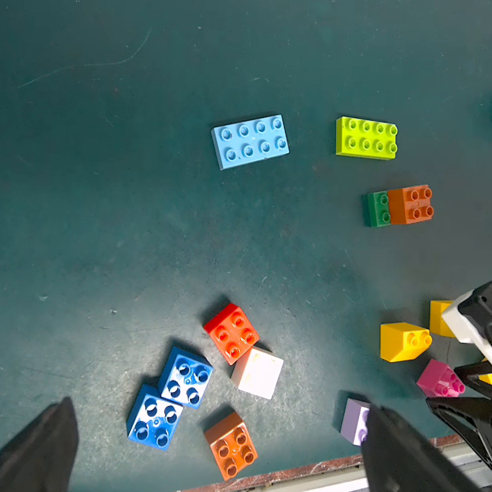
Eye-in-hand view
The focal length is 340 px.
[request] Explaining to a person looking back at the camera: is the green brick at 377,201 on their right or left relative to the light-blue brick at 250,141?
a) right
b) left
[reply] b
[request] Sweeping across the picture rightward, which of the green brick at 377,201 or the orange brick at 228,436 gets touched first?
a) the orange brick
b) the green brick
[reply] a
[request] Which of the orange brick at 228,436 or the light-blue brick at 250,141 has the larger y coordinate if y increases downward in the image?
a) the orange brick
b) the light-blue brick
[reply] a
